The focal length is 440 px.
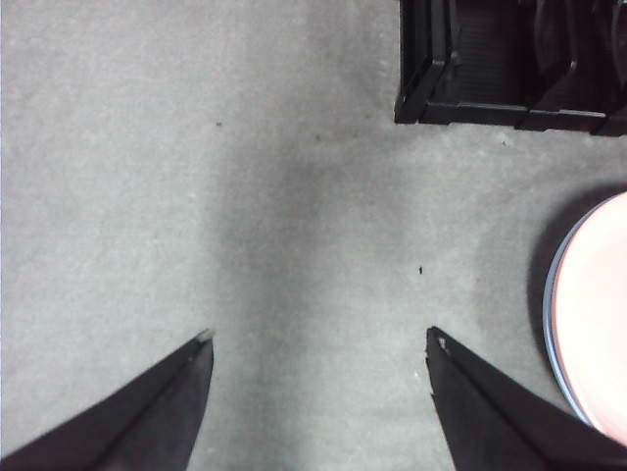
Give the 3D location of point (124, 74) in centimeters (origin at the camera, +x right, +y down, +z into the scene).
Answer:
(-14.4, -11.9, 33.0)

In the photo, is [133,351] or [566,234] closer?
[133,351]

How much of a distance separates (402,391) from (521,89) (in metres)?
0.248

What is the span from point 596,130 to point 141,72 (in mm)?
353

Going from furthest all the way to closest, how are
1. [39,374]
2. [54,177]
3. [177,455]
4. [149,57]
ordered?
[149,57] > [54,177] > [39,374] > [177,455]

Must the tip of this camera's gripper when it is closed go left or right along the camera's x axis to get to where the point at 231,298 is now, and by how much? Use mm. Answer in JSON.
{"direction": "left", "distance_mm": 63}

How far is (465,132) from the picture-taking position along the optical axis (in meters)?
0.349

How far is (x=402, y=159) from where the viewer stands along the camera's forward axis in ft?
1.115

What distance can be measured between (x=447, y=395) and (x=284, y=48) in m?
0.309

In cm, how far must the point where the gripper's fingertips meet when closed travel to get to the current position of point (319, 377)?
19.3

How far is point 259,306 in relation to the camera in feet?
1.013

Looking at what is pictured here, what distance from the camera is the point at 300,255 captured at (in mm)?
318

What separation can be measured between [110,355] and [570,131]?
1.250ft

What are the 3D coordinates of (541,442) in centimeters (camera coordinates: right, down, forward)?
(3.5, 3.3, 7.2)

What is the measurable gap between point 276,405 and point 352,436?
0.055m

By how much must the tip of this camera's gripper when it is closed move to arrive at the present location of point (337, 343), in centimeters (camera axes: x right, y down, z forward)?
(1.0, 4.5, 18.6)

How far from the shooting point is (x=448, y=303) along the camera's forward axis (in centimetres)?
32.3

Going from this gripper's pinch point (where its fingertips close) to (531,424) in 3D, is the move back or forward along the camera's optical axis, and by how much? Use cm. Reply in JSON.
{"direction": "back", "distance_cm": 4.7}

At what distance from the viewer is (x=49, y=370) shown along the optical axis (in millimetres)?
288

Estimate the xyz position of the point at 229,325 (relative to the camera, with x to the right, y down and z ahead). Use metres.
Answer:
(-0.062, 0.061, 0.304)

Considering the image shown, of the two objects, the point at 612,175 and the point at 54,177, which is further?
the point at 612,175

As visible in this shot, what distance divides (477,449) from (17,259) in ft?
1.029

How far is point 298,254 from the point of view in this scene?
1.045ft

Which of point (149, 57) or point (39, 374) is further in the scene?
point (149, 57)

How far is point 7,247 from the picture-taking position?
0.299 m

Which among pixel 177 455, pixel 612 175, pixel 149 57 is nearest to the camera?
pixel 177 455

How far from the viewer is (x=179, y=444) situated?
0.100m
